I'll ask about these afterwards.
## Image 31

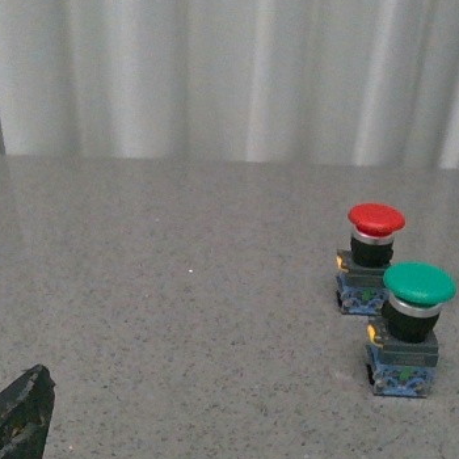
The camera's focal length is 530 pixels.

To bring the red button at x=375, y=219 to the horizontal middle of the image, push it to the left.
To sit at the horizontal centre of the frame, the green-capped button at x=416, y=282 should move left.
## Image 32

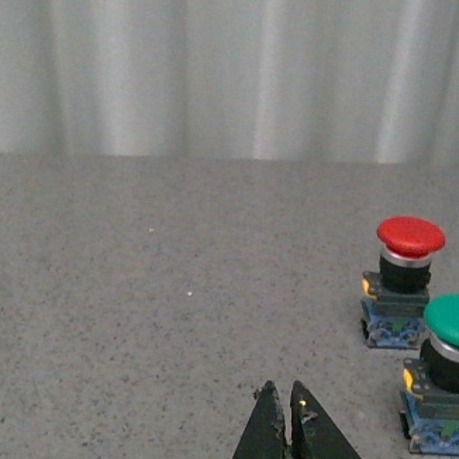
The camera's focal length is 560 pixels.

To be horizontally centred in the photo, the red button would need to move left.
